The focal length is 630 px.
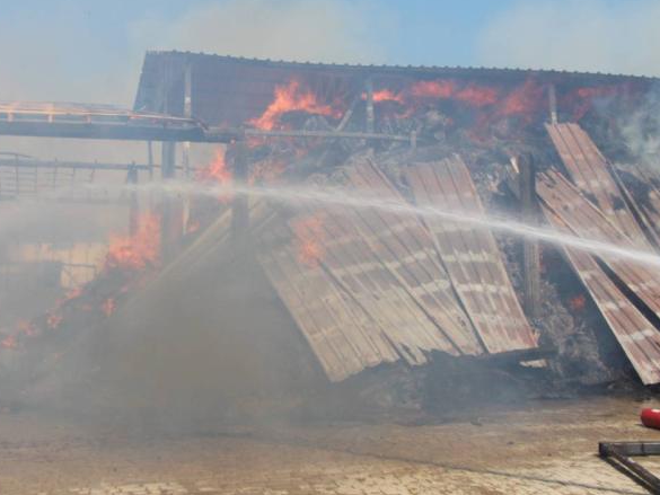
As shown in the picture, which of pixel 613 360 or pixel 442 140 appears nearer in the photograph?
pixel 613 360

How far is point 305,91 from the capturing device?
2132 centimetres

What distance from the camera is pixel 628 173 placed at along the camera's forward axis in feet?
49.4

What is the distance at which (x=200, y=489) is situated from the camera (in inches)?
232

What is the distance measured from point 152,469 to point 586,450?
4900 millimetres

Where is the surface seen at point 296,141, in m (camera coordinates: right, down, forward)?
(-1.02, -3.19, 18.89)

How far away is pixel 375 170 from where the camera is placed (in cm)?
1347

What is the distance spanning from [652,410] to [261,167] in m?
10.4

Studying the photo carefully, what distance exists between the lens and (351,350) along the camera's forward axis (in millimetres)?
9991

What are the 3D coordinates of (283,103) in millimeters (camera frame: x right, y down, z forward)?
(-1580, -4922, 21430)

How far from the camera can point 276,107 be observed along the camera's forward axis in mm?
21507

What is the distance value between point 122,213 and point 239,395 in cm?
1946

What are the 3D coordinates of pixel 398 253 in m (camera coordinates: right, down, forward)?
(1.27, 0.10, 11.69)

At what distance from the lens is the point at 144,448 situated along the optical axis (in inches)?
282

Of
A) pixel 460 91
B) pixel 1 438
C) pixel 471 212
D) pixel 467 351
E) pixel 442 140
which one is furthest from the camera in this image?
pixel 460 91

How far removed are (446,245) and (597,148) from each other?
6.54 meters

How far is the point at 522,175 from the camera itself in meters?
13.1

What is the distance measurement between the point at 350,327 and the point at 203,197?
262 inches

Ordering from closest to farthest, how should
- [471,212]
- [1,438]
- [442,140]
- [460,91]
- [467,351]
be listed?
1. [1,438]
2. [467,351]
3. [471,212]
4. [442,140]
5. [460,91]

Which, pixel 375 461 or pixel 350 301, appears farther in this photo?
pixel 350 301

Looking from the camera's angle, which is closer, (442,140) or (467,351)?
(467,351)

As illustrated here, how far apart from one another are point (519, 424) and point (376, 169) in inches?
259

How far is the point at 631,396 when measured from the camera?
10445mm
